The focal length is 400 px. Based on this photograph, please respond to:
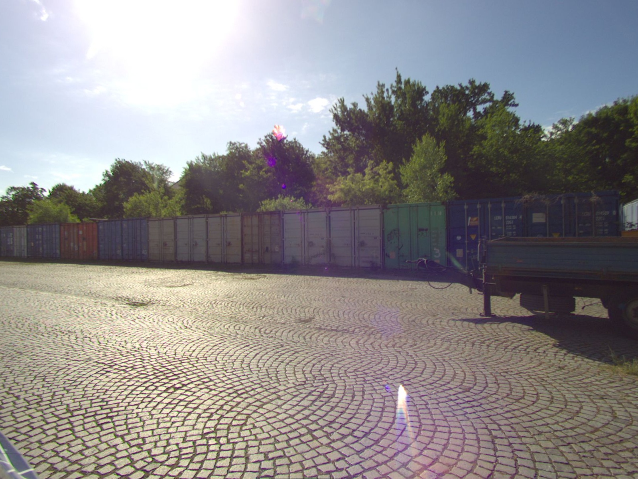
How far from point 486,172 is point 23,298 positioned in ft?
115

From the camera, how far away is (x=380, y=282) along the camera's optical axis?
12.2 meters

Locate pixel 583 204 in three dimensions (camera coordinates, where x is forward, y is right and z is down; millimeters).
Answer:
(12228, 7971, -1038)

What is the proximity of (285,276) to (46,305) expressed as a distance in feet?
24.8

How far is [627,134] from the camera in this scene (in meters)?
49.8

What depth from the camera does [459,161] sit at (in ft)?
106

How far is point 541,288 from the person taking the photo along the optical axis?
6627 mm

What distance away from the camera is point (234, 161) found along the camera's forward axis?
4851 centimetres

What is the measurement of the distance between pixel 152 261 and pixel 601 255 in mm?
21825

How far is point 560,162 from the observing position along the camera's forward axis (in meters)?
35.5

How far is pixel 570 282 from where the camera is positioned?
649cm

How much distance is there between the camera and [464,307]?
8.07 m

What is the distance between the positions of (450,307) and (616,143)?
5679 centimetres

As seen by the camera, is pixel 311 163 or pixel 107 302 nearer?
pixel 107 302

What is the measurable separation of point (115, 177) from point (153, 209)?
31.5 metres

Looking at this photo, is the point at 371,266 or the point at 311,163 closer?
the point at 371,266

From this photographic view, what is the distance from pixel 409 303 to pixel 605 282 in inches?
136

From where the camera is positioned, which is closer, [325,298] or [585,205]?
[325,298]

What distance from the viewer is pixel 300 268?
17.2 meters

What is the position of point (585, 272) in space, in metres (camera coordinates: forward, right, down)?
(5.88, 3.87, 0.46)

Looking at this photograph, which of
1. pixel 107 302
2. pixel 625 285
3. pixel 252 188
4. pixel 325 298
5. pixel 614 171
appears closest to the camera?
pixel 625 285

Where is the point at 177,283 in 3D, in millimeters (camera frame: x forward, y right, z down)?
(13582, -4879, 1476)

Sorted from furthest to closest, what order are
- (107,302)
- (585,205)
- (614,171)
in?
(614,171) > (585,205) > (107,302)
